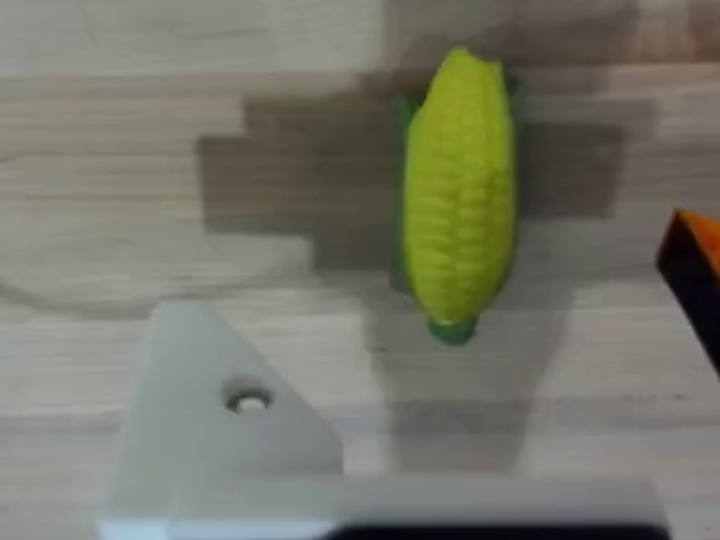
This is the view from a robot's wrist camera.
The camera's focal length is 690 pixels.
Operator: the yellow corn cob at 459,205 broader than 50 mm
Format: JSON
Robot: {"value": false}
